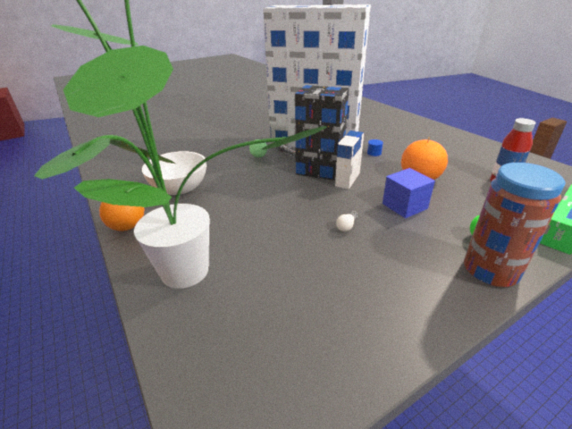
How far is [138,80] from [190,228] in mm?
207

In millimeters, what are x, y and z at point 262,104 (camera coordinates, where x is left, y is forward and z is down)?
(76, 1109, -354)

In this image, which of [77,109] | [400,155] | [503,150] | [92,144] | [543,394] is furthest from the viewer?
[543,394]

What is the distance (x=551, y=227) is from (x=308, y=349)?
39.1 cm

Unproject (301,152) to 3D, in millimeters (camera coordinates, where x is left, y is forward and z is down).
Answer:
(-31, 674, -121)

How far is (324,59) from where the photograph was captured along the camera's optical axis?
26.89 inches

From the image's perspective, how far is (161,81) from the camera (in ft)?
0.853

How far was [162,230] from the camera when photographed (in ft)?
1.390

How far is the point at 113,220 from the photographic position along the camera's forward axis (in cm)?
52.8

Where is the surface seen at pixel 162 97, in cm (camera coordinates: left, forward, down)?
(42.9, 119.8, -40.4)

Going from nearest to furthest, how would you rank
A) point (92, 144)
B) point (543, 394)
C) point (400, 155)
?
point (92, 144), point (400, 155), point (543, 394)

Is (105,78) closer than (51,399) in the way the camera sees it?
Yes

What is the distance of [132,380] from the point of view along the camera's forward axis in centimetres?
99.6

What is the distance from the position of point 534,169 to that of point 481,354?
851mm

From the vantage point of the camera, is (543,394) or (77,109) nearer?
(77,109)

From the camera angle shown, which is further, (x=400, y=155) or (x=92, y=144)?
(x=400, y=155)

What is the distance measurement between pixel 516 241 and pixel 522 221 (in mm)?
29

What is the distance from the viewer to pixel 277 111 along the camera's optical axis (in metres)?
0.774

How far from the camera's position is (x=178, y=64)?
1659 millimetres

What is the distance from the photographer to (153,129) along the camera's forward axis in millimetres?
947

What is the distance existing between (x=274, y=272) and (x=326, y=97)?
319mm

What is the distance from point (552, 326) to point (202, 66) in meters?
1.703

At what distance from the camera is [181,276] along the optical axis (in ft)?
1.440
